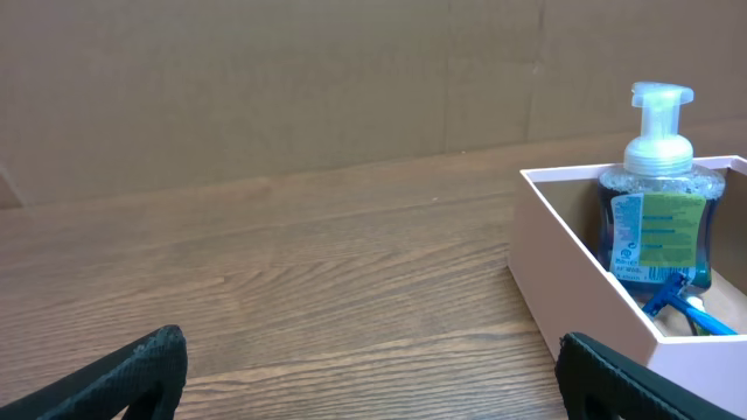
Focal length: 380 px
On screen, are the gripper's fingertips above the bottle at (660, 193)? no
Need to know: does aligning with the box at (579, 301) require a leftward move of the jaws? no
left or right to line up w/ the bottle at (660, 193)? right
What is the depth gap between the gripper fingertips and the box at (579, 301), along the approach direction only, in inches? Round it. approximately 5 inches
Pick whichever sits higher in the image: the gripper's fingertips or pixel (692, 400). the gripper's fingertips
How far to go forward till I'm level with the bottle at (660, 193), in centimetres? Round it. approximately 19 centimetres
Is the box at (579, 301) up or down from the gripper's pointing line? down
